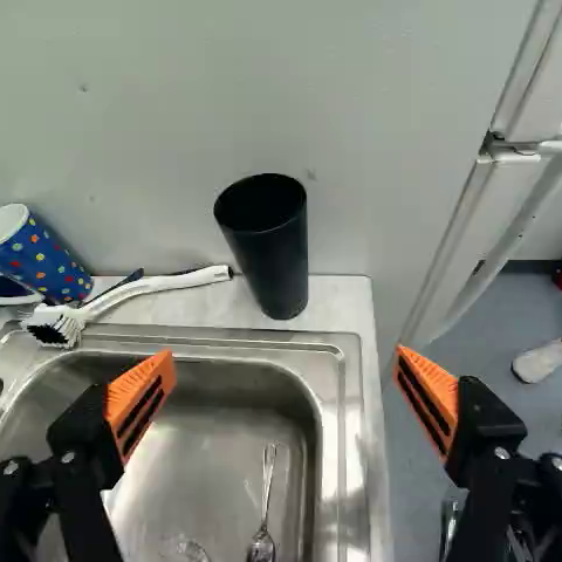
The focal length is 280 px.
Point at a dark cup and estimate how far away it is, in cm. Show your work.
Position in the image: (267, 252)
Endpoints: (229, 247), (306, 245)
Size in the image = √((306 - 229)² + (247 - 245)²) = 77 px
Actual size ≈ 7.6 cm
Distance = focal length · actual size / size in the image = 280 · 7.6 / 77 = 27.6 cm
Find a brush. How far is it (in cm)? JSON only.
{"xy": [139, 287], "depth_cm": 42.6}
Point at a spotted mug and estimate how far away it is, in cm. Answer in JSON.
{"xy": [36, 259], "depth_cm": 36.7}
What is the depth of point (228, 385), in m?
0.42
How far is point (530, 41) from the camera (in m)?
0.19
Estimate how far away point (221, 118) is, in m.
0.26
